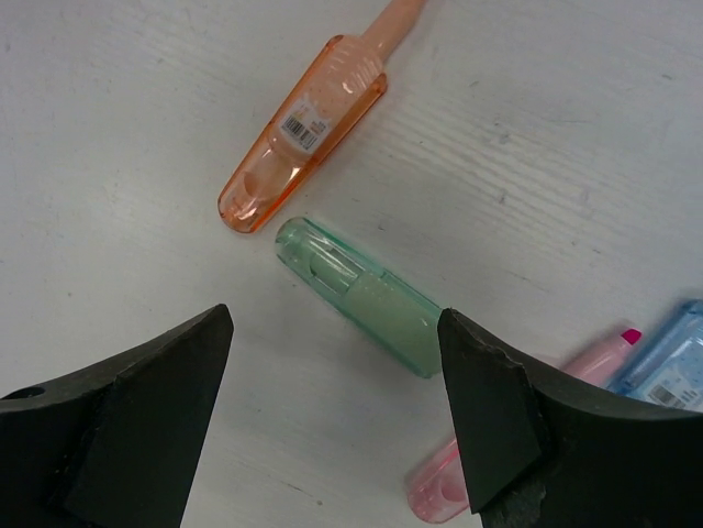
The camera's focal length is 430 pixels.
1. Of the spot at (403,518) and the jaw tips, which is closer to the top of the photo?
the jaw tips
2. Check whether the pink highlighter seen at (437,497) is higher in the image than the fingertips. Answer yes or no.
no
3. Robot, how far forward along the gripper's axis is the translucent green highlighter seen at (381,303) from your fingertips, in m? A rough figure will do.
0.02 metres
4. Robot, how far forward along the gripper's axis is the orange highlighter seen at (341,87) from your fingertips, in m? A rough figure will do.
0.07 metres
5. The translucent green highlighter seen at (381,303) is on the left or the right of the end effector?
right
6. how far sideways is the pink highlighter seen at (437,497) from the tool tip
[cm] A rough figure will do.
right by 4 centimetres
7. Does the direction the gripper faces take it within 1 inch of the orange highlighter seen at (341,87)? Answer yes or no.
no
